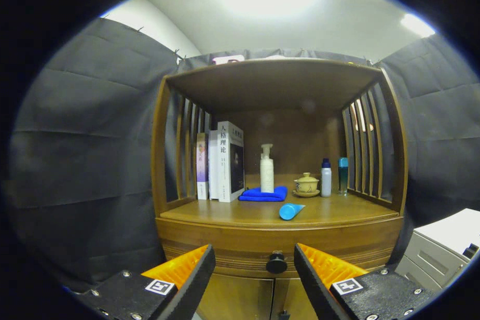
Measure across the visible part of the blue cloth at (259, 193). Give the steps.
True span: about 13.4 cm
Opposite edges: (242, 193), (286, 193)
Apparent span = 286 - 242 = 44 px
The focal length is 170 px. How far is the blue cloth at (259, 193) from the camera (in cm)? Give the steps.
Distance = focal length * true span / apparent span = 170 * 13.4 / 44 = 51.8 cm
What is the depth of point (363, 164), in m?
0.444
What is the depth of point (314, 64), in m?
0.290
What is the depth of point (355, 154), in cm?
49.9
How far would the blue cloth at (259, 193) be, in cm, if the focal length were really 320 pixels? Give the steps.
Distance = focal length * true span / apparent span = 320 * 13.4 / 44 = 97.5 cm
